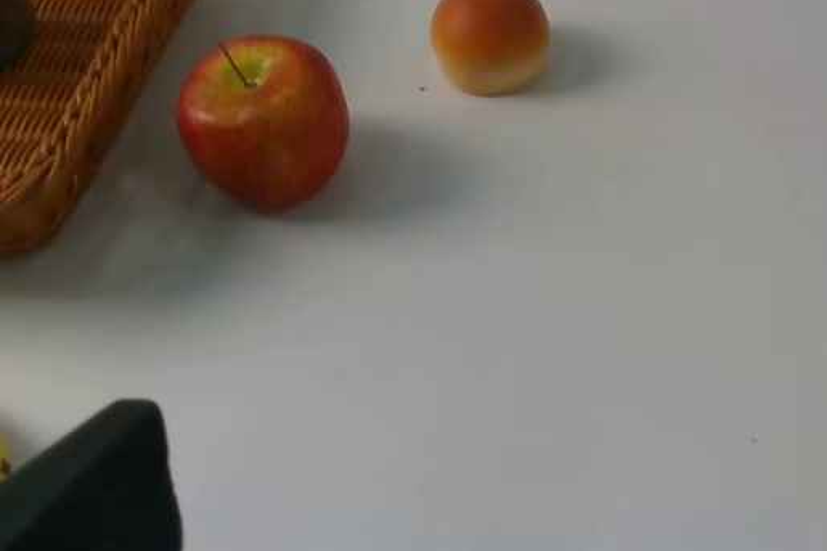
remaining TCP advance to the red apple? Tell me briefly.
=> Approx. 0.323 metres.
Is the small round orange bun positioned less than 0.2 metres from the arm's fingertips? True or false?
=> false
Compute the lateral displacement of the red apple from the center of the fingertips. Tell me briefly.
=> About 0.116 metres to the left, I think.
